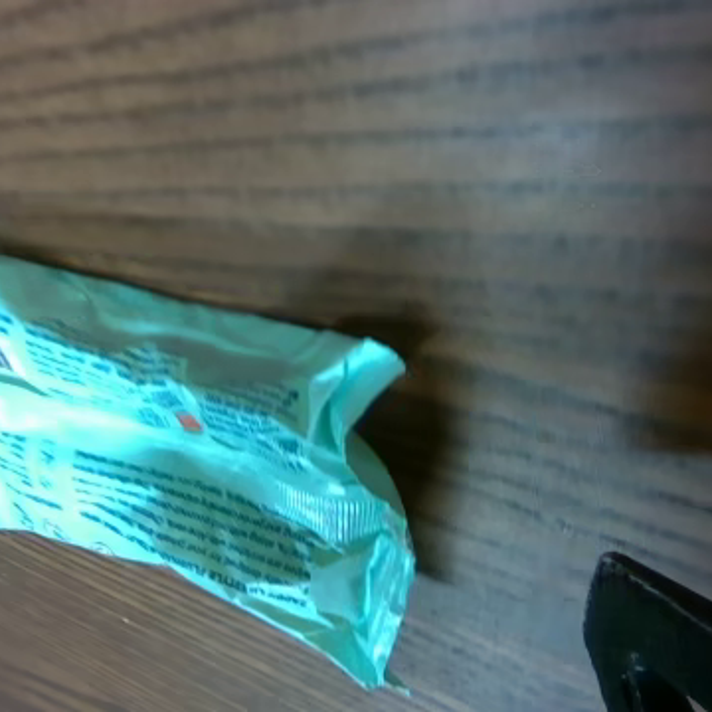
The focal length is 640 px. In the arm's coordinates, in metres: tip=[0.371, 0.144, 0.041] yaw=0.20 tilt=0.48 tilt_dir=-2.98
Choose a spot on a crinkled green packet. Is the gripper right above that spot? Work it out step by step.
Crinkled green packet: at (175, 457)
Going straight down, the gripper lands at: (334, 502)
Offset right in the picture ≈ -0.036 m
Offset up in the picture ≈ -0.004 m
Picture right, in the arm's axes = (cos(yaw), sin(yaw)) = (cos(0.20), sin(0.20)) = (0.980, 0.199)
Picture up, in the arm's axes = (-sin(yaw), cos(yaw)) = (-0.199, 0.980)
Move = offset right × picture right + offset up × picture up = -0.036 × (0.980, 0.199) + (-0.004) × (-0.199, 0.980) = (-0.034, -0.011) m
Target = tip + move = (0.371, 0.144) + (-0.034, -0.011) = (0.337, 0.133) m
Distance to move = √((-0.034)² + (-0.011)²) = 0.036 m
Lined up (within 0.02 m)? 0.036 ≥ 0.02, so no
